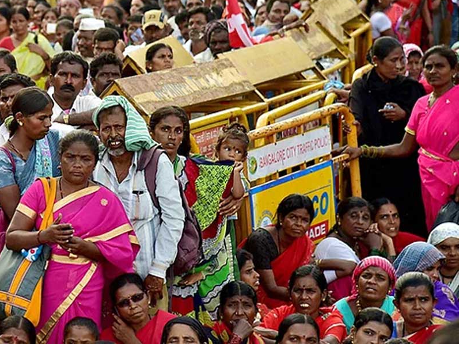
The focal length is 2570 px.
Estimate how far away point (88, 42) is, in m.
20.88
